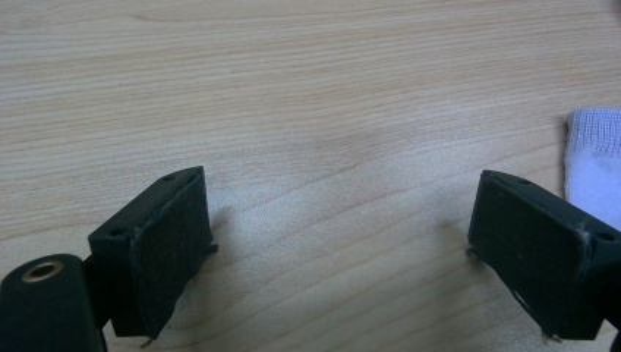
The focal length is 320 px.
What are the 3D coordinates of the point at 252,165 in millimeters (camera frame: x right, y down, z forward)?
(-20, -4, 112)

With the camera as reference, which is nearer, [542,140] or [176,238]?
[176,238]

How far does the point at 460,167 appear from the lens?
0.112 meters

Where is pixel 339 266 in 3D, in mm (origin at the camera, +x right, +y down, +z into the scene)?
(9, 27, 97)

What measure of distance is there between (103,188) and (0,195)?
0.034 m

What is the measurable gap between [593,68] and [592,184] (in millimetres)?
58

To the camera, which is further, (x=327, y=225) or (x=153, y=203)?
(x=327, y=225)

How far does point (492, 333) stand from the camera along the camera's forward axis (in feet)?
0.291

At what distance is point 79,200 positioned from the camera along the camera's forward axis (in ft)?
0.349

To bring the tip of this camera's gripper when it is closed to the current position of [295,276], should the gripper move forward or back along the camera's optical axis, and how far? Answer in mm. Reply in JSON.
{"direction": "back", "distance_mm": 18}

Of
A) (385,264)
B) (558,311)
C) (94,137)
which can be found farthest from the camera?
(94,137)

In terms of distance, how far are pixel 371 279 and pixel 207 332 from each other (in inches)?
1.94

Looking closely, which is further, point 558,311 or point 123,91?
point 123,91

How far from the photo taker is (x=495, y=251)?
79 mm

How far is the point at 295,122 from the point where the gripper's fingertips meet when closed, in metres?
0.032

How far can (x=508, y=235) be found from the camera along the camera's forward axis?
0.245 feet

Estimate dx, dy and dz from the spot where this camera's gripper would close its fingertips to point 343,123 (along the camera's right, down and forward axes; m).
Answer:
(0.003, -0.027, 0.006)

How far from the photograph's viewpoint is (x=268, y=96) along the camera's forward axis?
12.6 cm

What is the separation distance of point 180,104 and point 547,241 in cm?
12.3

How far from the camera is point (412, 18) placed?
5.75 inches

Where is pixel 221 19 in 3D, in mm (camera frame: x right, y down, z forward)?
(-41, -72, 146)

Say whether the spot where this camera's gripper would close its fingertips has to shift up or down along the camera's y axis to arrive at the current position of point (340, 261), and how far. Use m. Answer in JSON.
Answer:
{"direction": "down", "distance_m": 0.019}

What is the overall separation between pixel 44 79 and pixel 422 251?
0.161 m

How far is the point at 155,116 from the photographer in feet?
0.399

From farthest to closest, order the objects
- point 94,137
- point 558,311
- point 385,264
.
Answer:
1. point 94,137
2. point 385,264
3. point 558,311

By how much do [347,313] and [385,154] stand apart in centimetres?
5.5

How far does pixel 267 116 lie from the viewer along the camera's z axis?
12.1 cm
